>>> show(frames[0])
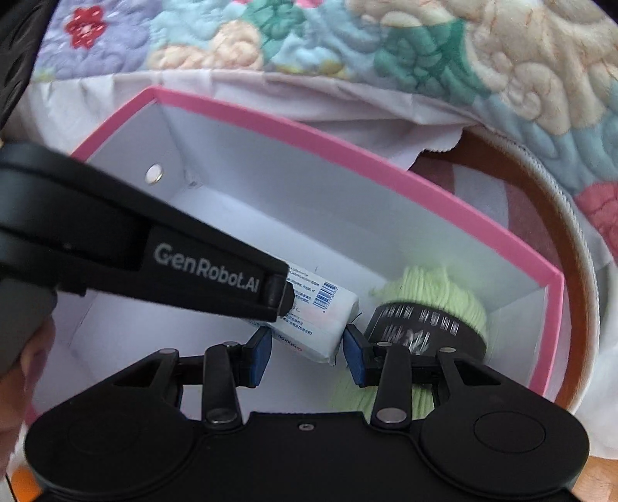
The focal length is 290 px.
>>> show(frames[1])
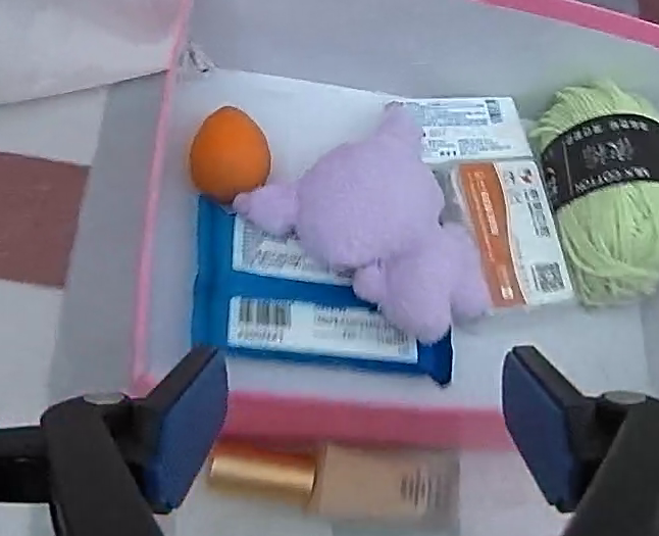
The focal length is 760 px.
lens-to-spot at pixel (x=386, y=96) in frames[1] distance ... 425 mm.
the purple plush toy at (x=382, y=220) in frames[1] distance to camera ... 340 mm.
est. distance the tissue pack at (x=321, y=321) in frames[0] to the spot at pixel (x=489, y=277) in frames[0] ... 93 mm.
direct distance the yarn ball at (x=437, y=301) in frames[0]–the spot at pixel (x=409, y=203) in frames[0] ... 51 mm.
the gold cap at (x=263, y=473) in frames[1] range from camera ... 314 mm.
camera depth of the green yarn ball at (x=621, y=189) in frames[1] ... 359 mm.
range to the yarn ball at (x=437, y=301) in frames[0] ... 135 mm.
